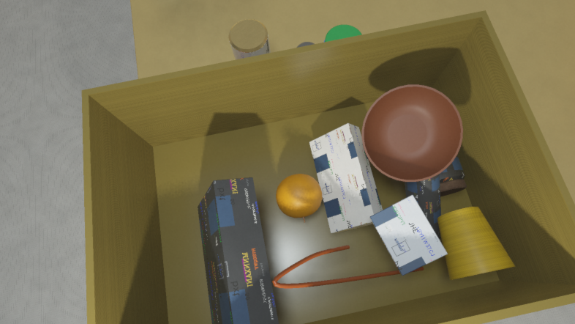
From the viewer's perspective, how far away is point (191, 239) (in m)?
0.636

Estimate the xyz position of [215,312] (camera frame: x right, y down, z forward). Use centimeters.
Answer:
(-11.4, 23.7, 53.7)

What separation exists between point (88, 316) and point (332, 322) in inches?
13.48

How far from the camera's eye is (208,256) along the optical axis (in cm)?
56.4

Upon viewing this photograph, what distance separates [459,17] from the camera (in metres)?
0.499

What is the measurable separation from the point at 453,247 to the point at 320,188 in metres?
0.228

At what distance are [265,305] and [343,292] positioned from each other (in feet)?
0.622

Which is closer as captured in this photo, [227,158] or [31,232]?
[227,158]

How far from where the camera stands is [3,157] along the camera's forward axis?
146.9 centimetres

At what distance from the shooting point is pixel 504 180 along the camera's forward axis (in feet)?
1.714

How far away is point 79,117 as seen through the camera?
59.48 inches

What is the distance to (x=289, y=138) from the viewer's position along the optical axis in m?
0.688

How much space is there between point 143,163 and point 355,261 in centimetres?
42.6

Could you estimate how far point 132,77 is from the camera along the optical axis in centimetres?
156.0

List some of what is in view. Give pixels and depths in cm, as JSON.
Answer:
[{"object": "cup", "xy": [471, 244], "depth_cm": 48.1}, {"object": "box", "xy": [407, 235], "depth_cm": 48.8}]

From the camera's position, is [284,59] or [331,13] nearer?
[284,59]

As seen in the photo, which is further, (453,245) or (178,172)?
(178,172)

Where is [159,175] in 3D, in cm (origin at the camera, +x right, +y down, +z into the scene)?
(-25.4, 2.7, 67.6)
